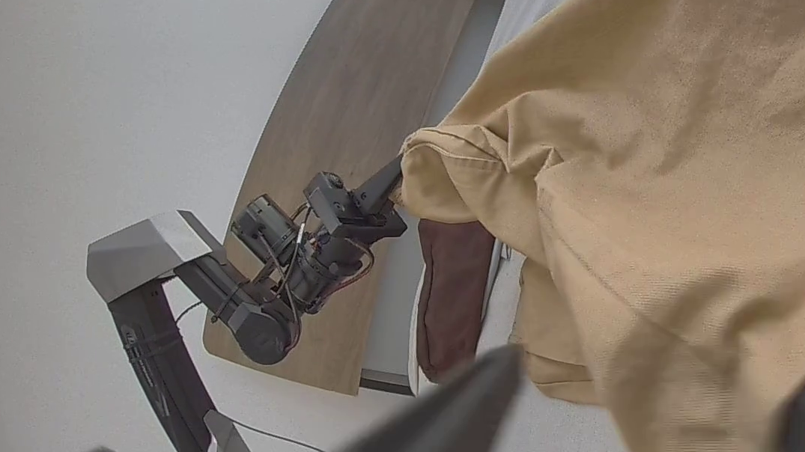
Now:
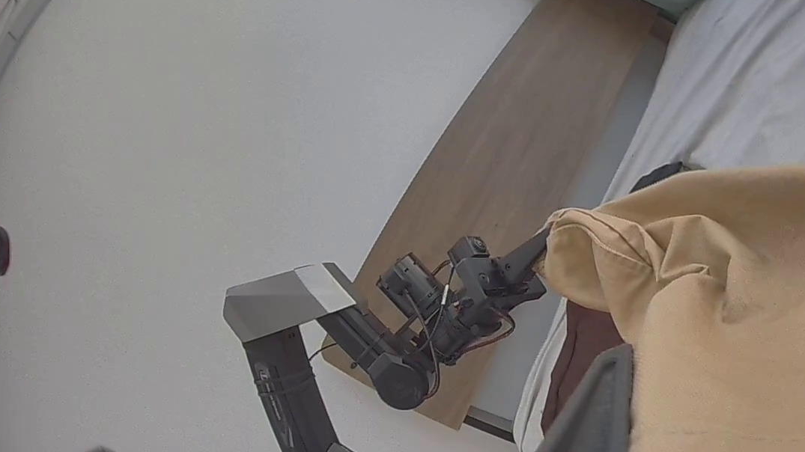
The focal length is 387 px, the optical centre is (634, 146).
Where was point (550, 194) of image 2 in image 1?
[403, 131]
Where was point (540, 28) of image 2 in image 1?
out of view
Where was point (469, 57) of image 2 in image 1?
[306, 2]
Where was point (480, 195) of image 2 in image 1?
[330, 144]
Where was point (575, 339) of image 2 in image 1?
[432, 262]
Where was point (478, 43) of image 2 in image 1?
out of view
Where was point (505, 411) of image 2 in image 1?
[398, 367]
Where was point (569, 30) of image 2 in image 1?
out of view
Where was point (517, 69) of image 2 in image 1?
[357, 7]
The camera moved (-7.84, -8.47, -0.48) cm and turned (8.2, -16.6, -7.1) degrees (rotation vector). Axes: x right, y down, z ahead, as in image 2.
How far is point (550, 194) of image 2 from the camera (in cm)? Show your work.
In image 1: (403, 131)
Lens distortion: too large to triangulate
Estimated depth ~ 106.5 cm
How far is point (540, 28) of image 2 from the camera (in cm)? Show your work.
In image 1: out of view, so can't triangulate
Estimated depth ~ 124.9 cm
